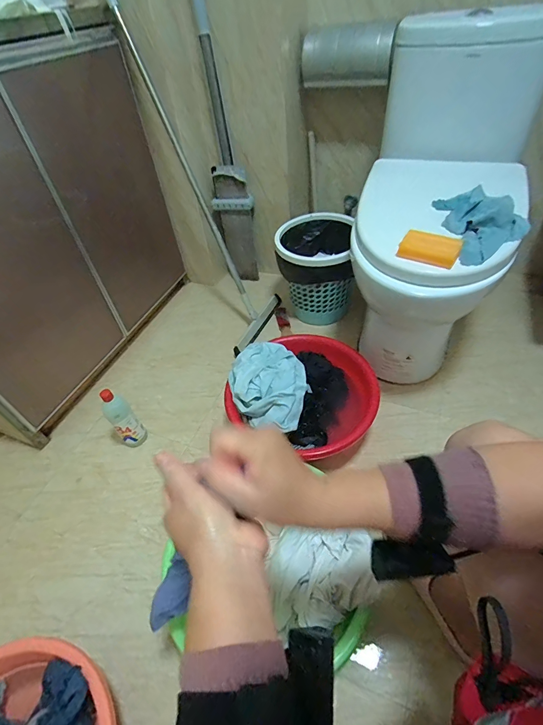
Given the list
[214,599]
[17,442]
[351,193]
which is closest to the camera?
[214,599]

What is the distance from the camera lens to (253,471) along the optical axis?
0.967 ft

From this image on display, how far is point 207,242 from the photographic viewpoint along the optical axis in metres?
1.218

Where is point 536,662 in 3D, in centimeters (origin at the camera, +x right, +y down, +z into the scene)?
(24.9, 28.2, 33.7)

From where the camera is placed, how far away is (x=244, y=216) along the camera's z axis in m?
1.179

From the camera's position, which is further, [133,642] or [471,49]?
[471,49]

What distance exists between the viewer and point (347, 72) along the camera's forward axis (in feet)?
3.160

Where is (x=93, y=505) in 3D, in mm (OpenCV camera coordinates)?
(-417, 333, 837)

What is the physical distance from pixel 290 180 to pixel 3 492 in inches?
45.85

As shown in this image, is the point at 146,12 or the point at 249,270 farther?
the point at 249,270

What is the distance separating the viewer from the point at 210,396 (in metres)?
1.012

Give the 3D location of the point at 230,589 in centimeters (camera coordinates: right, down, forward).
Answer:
(-3.0, 16.5, 26.0)

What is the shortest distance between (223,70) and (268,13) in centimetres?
16.5

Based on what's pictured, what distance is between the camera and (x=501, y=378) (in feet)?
3.212

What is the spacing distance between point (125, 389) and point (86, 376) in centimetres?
11.5

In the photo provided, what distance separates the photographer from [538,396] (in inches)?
37.27

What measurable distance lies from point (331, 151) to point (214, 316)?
0.655m

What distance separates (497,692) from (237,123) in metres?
1.235

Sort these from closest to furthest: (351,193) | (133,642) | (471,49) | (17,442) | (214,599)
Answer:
(214,599) < (133,642) < (471,49) < (17,442) < (351,193)

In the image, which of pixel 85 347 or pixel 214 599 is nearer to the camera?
pixel 214 599

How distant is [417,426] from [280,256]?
1.960 ft

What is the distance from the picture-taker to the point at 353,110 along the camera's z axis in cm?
106.6

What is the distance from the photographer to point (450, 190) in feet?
2.514
